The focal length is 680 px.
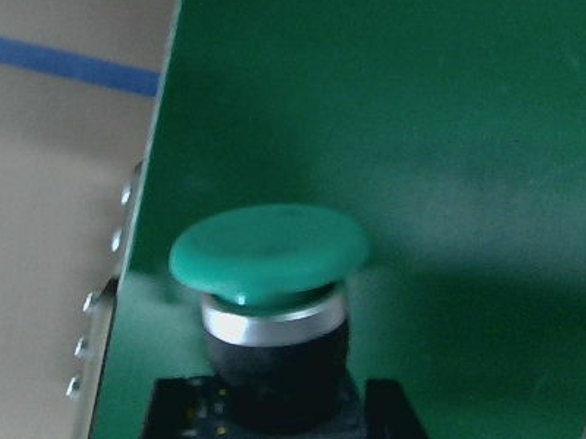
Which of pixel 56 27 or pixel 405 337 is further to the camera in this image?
pixel 56 27

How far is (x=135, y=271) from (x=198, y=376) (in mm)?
55

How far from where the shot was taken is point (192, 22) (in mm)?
185

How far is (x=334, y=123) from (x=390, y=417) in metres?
0.086

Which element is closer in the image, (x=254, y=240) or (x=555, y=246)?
(x=254, y=240)

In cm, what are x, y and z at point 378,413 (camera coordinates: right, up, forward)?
(1.7, -4.0, 14.5)

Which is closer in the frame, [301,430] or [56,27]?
[301,430]

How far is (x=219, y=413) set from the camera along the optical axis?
5.80 inches

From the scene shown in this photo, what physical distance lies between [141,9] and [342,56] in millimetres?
100

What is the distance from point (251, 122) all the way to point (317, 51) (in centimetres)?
2.7

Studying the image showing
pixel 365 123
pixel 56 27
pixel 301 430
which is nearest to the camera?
pixel 301 430

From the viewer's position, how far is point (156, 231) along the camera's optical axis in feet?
0.649

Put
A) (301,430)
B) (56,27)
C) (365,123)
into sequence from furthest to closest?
(56,27) → (365,123) → (301,430)

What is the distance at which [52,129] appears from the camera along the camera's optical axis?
0.259 meters

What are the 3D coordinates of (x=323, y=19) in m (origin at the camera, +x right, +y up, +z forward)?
(0.009, 0.056, 0.188)

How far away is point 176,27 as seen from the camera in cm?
18.4

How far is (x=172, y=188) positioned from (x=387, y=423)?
0.091 m

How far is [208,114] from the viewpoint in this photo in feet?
0.627

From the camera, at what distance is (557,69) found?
196mm

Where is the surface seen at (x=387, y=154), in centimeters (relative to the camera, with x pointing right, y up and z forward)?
(2.7, 1.9, 19.8)

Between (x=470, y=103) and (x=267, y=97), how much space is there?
58mm

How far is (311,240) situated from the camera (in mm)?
155

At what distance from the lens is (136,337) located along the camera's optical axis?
8.11 inches
